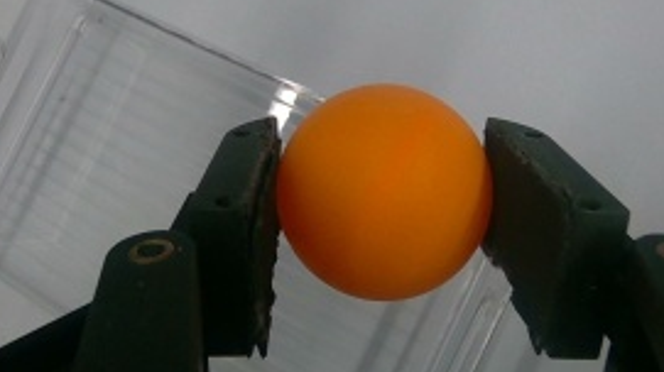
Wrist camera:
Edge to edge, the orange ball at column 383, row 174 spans 33 millimeters.
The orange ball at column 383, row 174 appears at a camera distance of 77 millimeters.
